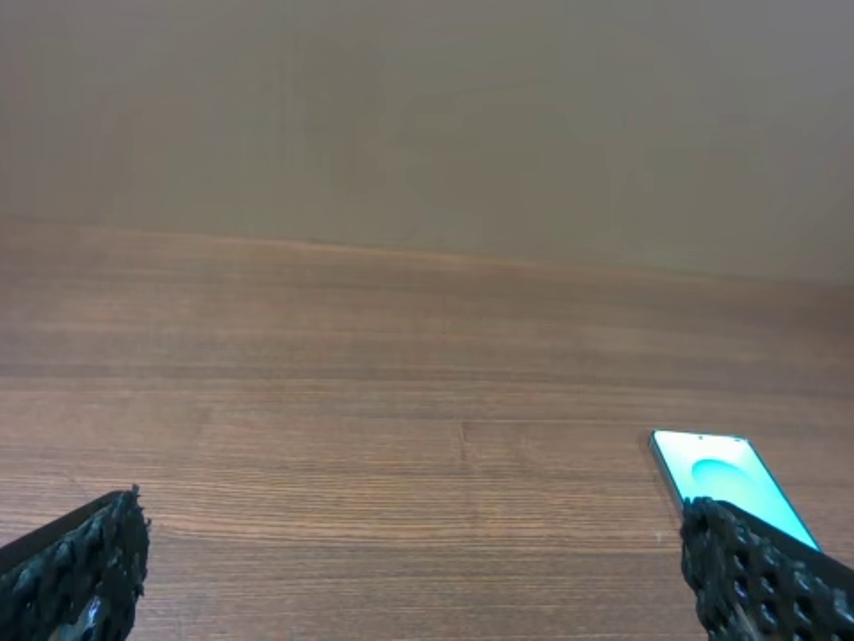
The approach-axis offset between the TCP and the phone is 0.224 metres.
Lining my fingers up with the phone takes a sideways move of 0.186 metres right.
